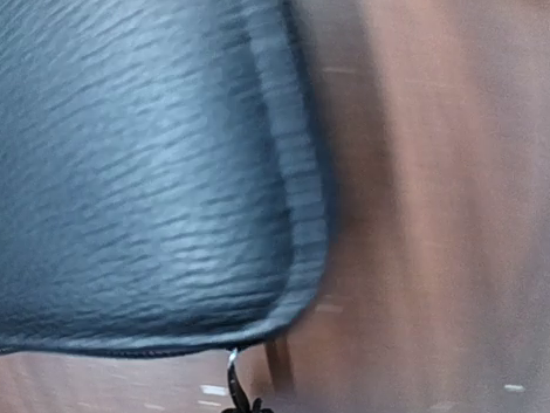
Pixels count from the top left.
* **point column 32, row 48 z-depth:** 8.1 cm
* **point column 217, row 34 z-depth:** 8.0 cm
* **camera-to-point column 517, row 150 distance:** 8.5 cm
